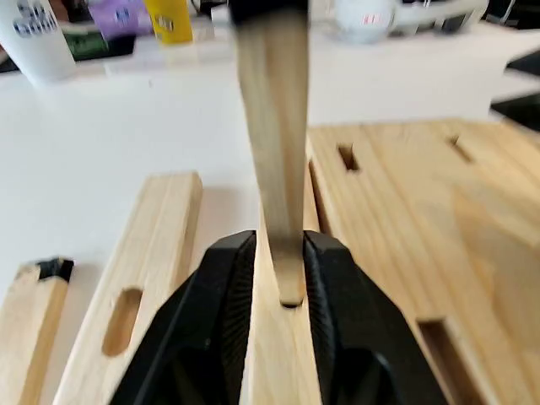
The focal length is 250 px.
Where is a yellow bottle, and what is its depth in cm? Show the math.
Position in the image: (170, 14)
Edges: (152, 23), (188, 17)
Apparent span = sqrt((188 - 152)^2 + (23 - 17)^2) = 36 px
Real span: about 6.7 cm
Depth = focal length * real span / apparent span = 250 * 6.7 / 36 = 46.5 cm
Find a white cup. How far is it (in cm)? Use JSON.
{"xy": [32, 40], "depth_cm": 32.7}
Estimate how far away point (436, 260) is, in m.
0.12
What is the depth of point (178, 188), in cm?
17.4
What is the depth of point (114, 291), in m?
0.12
